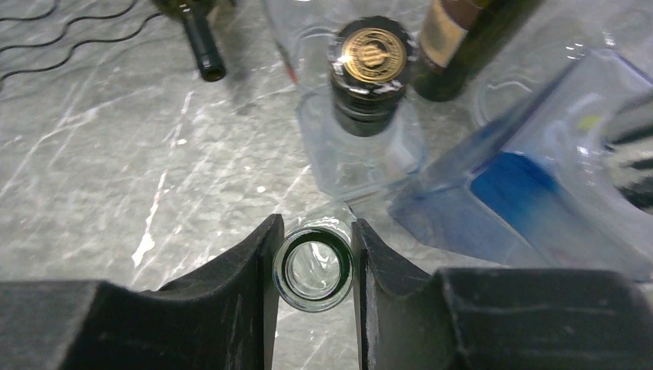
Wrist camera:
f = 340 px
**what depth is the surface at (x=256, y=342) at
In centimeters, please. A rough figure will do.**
9cm.

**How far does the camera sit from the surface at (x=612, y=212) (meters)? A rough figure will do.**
0.09m.

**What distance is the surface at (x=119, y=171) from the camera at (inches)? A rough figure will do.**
16in.

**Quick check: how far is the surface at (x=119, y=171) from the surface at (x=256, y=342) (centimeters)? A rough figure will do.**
38cm.

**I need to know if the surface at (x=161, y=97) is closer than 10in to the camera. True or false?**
False.

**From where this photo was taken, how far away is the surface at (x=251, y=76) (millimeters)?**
402mm.

